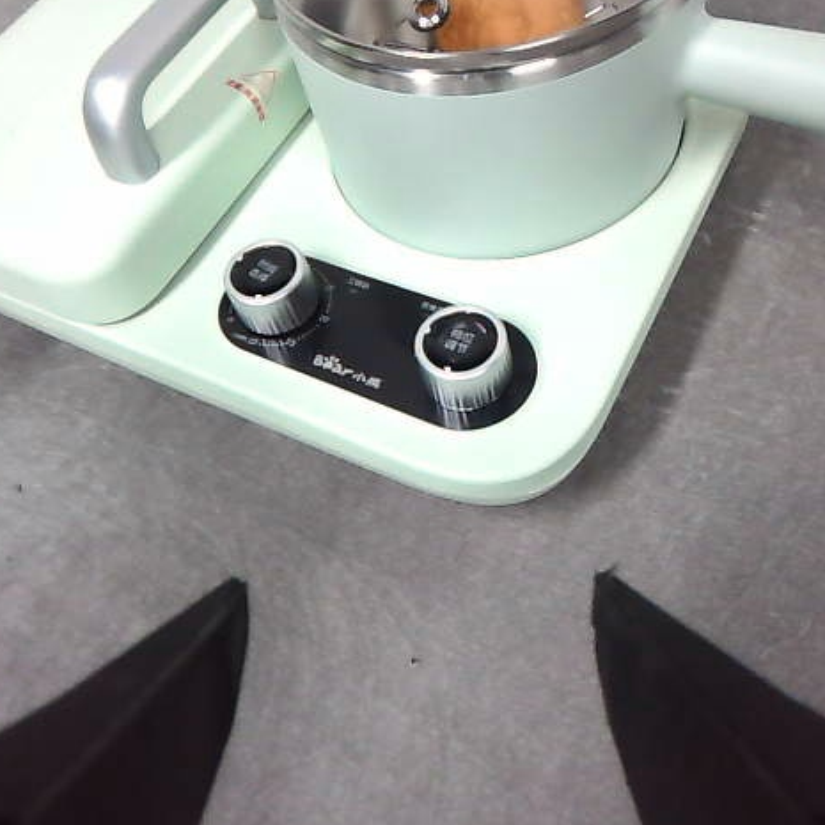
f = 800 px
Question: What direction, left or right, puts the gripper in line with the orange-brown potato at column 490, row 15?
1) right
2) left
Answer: 1

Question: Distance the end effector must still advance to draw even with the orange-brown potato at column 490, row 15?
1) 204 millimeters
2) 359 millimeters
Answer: 1

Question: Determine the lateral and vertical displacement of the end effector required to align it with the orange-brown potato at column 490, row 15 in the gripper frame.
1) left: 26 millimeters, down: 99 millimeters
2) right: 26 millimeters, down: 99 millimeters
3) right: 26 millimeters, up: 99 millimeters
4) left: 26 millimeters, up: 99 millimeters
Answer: 3

